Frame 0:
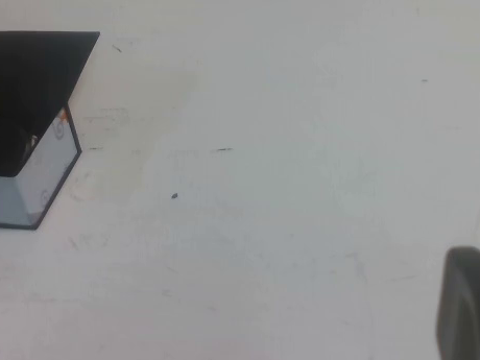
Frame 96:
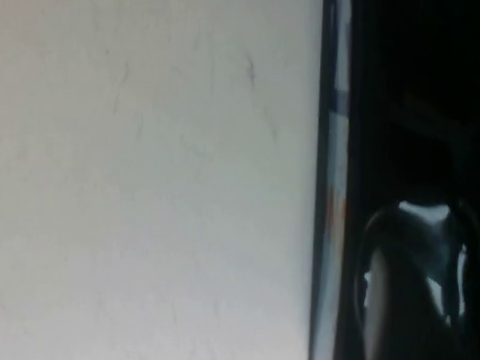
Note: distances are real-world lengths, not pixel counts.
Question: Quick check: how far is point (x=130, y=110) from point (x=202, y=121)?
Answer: 2.5 cm

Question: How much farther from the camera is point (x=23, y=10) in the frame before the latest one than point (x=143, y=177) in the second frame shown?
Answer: 32.3 cm

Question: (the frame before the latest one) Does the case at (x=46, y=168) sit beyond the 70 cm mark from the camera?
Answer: no

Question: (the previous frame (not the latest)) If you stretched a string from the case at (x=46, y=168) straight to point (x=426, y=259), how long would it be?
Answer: 20.3 cm

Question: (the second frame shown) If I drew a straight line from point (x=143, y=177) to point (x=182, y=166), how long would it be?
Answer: 1.4 cm

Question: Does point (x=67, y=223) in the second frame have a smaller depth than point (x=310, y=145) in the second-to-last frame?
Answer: yes

